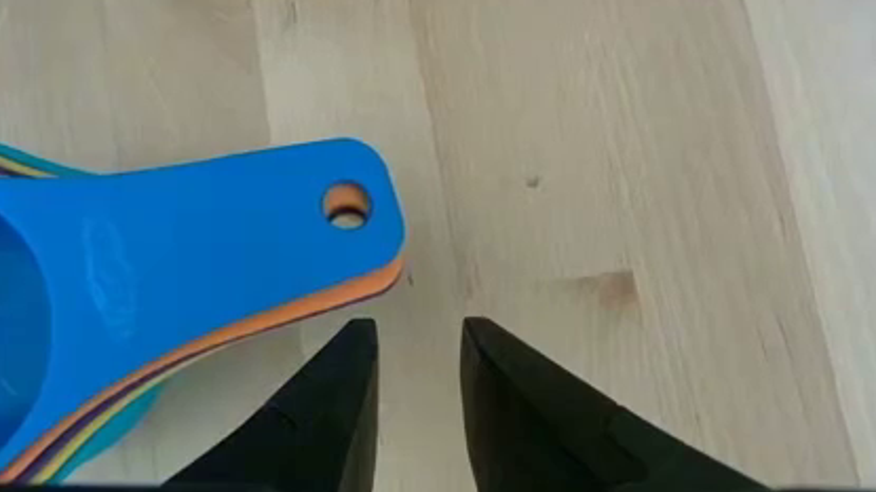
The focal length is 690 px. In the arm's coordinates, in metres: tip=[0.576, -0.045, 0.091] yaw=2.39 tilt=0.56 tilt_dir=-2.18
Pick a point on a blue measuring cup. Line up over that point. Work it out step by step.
Blue measuring cup: at (66, 260)
Where the gripper would land: (416, 355)
Offset right in the image ~ -0.069 m
Offset up in the image ~ 0.017 m
Image right, in the arm's axes = (cos(yaw), sin(yaw)) = (cos(2.39), sin(2.39)) = (-0.731, 0.683)
Image up, in the arm's axes = (-sin(yaw), cos(yaw)) = (-0.683, -0.731)
Move = offset right * image right + offset up * image up = -0.069 * (-0.731, 0.683) + 0.017 * (-0.683, -0.731) = (0.039, -0.060) m
Target = tip + move = (0.576, -0.045) + (0.039, -0.060) = (0.615, -0.105) m
Distance to move = sqrt(0.039**2 + (-0.060)**2) = 0.072 m
Lined up before the move (within 0.02 m)? 0.072 >= 0.02, so no
